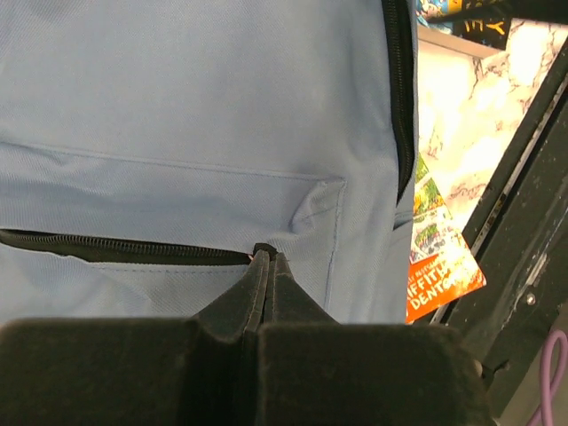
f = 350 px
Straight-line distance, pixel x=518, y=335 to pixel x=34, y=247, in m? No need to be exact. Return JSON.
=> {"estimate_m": 0.45}
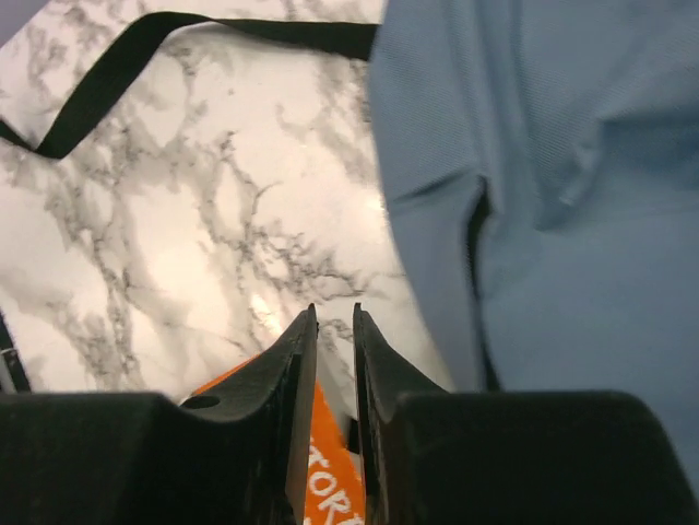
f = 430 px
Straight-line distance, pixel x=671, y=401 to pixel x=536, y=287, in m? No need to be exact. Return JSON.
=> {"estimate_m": 0.07}
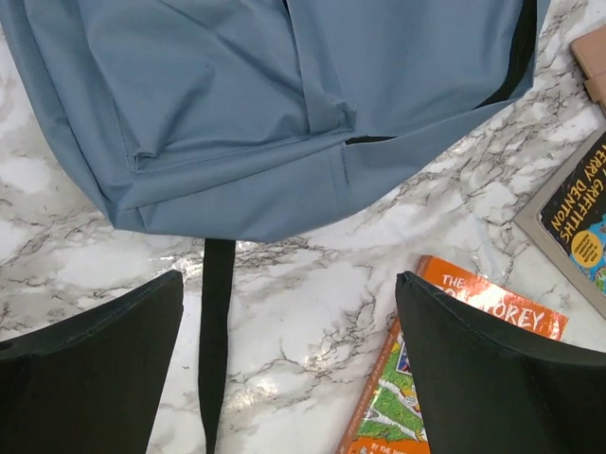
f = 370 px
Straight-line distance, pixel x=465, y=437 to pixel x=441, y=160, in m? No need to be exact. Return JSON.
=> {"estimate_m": 0.30}
